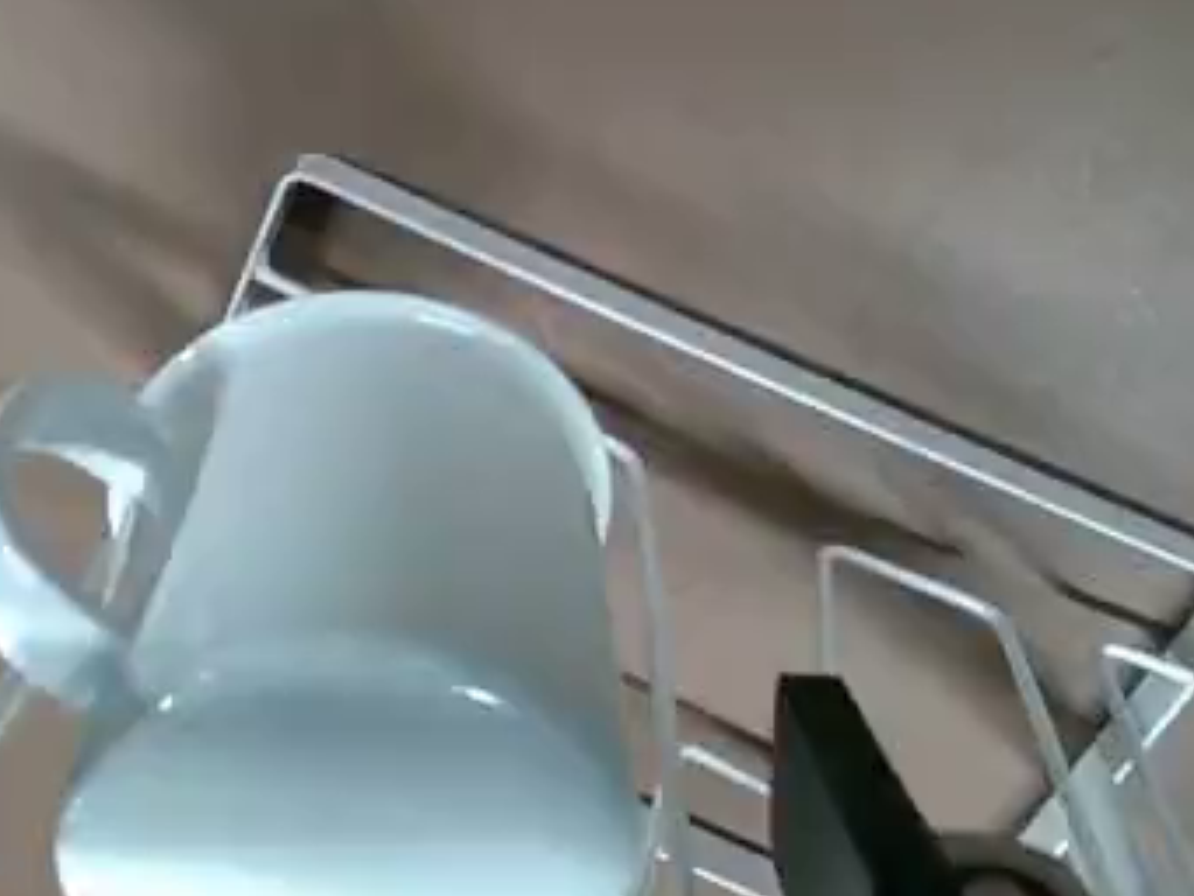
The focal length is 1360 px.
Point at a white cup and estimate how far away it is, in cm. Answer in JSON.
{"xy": [344, 694], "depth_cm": 14.7}
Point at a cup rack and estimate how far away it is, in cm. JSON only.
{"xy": [954, 446], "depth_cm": 29.7}
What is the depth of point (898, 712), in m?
0.325
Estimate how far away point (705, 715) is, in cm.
33.4
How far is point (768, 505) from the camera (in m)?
0.310
